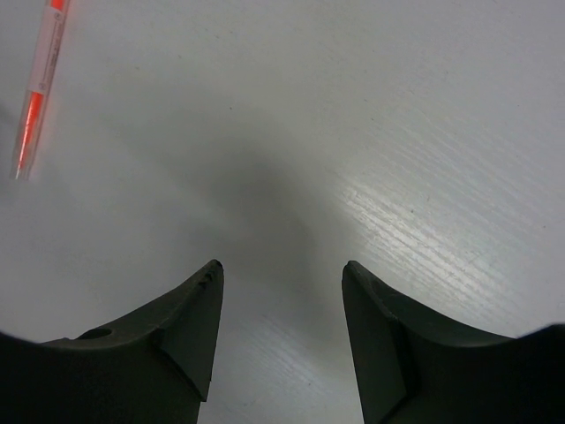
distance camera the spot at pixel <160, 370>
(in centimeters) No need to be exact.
7

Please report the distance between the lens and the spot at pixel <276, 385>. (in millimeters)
197

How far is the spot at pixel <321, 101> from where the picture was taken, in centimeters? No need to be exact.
19

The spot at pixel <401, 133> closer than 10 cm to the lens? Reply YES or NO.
NO

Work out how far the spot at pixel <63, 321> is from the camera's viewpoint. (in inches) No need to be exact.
8

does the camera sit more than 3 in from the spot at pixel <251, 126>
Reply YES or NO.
YES

